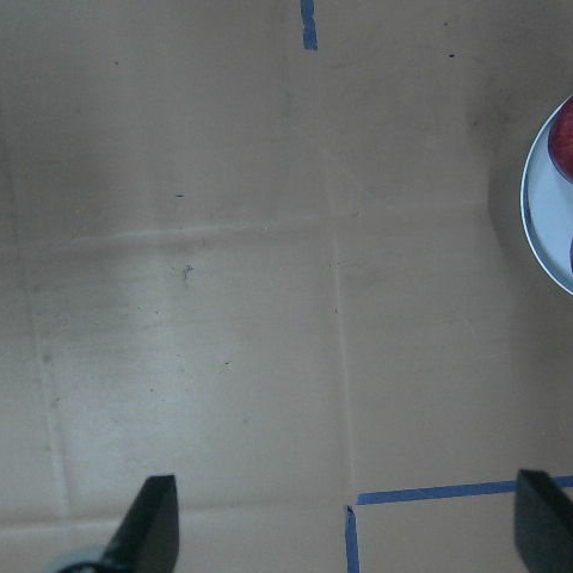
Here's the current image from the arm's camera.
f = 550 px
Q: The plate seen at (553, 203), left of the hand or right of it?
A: To center on the plate seen at (553, 203), the arm must translate right.
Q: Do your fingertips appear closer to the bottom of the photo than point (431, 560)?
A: No.
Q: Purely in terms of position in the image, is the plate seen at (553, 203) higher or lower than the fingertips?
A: The plate seen at (553, 203) is higher in the image.
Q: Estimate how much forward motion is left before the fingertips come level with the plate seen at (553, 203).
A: Along the tool axis, the plate seen at (553, 203) sits beyond the tool tip by 11.3 inches.
